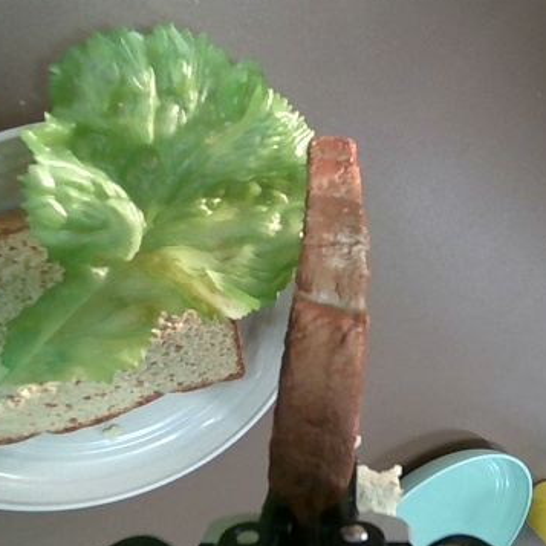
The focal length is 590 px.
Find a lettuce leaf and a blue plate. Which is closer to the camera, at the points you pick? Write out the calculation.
Lettuce leaf: pixel (165, 181), depth ~ 23.2 cm
Blue plate: pixel (474, 491), depth ~ 53.7 cm
Comparison: 23.2 < 53.7
Closer to the camera: lettuce leaf
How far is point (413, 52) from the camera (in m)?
0.311
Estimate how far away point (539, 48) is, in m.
0.352
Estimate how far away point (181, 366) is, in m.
0.290
